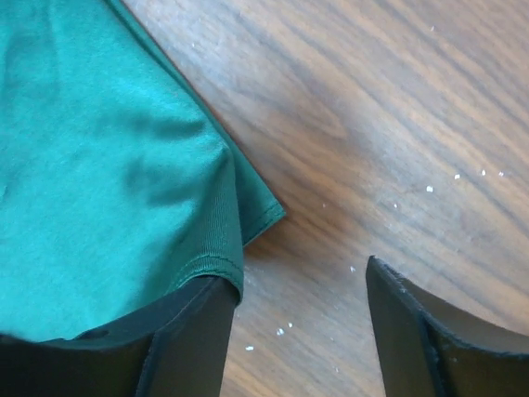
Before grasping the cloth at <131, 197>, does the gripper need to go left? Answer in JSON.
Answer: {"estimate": true}
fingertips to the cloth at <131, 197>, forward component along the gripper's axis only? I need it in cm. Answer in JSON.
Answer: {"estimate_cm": 4.0}
